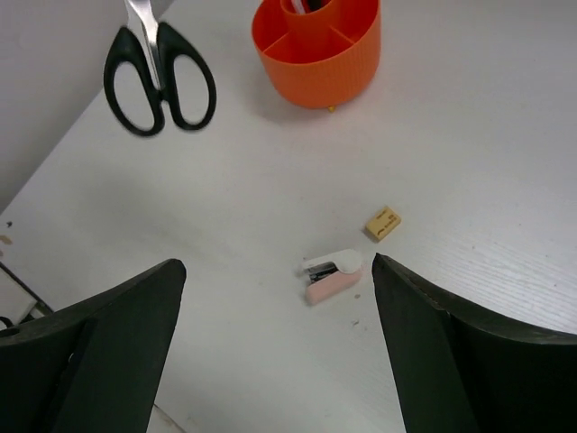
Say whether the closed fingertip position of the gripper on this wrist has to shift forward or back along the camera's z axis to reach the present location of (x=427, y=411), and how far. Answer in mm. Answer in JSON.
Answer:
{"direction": "back", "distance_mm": 58}

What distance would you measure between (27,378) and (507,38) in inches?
21.65

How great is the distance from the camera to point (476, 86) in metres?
0.422

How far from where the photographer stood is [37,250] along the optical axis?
1.636ft

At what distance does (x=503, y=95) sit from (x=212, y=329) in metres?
0.426

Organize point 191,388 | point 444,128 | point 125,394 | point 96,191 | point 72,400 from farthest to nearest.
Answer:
1. point 96,191
2. point 444,128
3. point 191,388
4. point 125,394
5. point 72,400

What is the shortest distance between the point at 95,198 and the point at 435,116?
1.541 feet

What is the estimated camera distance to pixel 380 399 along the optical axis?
0.327 meters

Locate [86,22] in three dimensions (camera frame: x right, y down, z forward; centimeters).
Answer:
(-32.6, -31.4, 56.2)

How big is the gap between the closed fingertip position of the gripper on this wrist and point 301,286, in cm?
24.2

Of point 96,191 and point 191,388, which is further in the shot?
point 96,191

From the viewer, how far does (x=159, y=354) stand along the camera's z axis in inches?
4.76

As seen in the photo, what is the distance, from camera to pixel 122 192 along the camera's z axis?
0.498 meters

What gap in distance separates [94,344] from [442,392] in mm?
82

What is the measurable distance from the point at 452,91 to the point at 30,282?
0.603m

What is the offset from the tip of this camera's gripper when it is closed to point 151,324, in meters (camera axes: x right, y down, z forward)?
(-0.040, 0.015, -0.034)

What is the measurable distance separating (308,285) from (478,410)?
0.318m

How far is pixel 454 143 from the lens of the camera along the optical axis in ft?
1.317

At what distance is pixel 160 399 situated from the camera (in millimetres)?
377

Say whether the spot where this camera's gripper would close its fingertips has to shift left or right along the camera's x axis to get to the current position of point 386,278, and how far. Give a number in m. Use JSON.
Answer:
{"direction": "right", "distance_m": 0.040}

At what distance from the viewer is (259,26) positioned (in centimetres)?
42.6

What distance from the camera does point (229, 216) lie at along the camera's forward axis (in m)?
0.440

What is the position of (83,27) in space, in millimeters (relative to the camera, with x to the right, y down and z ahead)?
(-331, -306, 563)

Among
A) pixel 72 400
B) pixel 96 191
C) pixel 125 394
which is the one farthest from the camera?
pixel 96 191

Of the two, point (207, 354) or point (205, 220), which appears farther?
point (205, 220)

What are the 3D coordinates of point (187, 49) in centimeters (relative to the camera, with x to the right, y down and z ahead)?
(-6.2, -10.4, 21.6)

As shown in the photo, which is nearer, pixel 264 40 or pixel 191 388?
pixel 191 388
